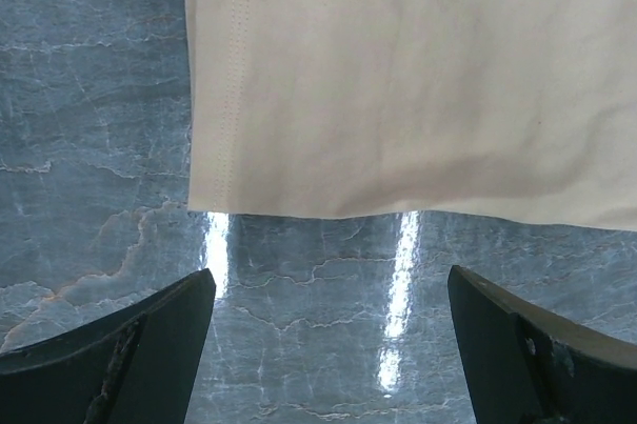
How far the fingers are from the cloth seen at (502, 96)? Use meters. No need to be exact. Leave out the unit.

0.14

